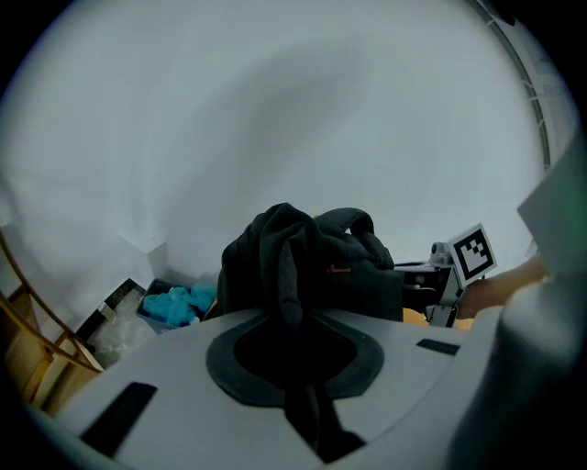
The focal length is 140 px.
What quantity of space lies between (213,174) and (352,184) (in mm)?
414

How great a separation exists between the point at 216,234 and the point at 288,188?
0.946ft

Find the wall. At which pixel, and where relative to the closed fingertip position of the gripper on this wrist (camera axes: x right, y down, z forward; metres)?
[275,110], offset (-0.052, -0.375, 0.178)

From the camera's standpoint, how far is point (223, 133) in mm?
310

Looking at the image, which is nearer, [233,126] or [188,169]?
[233,126]

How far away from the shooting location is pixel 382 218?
41.5 centimetres

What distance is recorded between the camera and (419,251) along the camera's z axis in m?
0.47

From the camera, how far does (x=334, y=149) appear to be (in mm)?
334

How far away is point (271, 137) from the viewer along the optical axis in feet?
1.05

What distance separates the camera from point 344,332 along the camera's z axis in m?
0.06

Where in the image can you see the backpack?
(316,266)

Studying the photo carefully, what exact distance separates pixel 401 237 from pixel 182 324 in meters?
0.82

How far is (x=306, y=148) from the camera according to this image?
33.5 centimetres

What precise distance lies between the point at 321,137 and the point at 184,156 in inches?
16.14

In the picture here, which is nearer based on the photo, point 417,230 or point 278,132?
point 278,132

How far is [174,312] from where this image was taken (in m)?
0.33

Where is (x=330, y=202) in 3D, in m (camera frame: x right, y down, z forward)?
(0.113, -0.095, 0.399)

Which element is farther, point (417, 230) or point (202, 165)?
point (417, 230)

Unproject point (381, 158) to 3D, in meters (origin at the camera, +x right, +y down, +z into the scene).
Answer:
(0.259, -0.222, 0.336)
